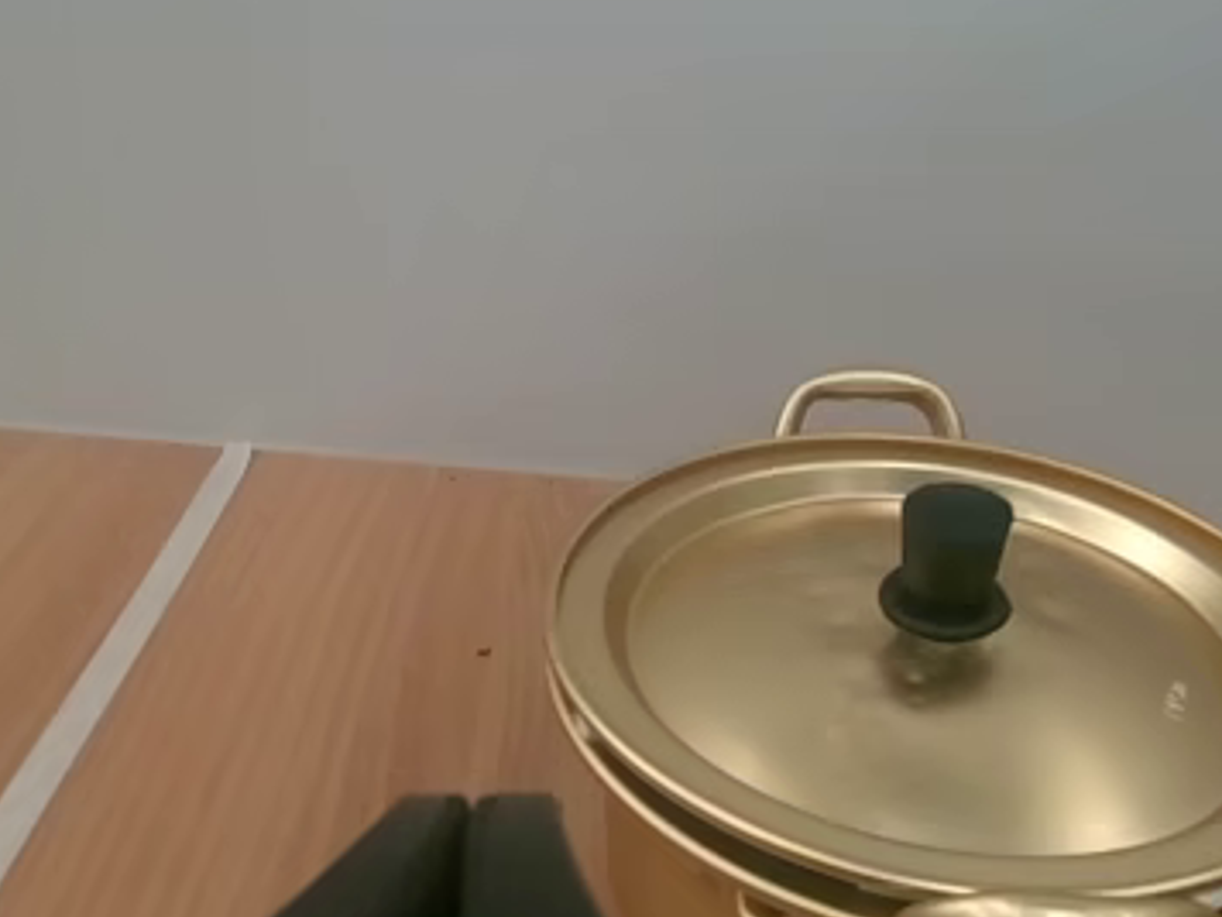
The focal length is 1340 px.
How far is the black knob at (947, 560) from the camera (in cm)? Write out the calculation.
Physical span ~ 3.5 cm
Edges: (944, 640), (950, 482)
Span in pixels = sqrt((950 - 944)**2 + (640 - 482)**2) = 158 px
Depth = focal length * physical span / span in pixels = 1340 * 3.5 / 158 = 29.7 cm
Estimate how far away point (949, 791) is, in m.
0.247
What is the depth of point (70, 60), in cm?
43.1
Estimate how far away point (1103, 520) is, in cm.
33.6
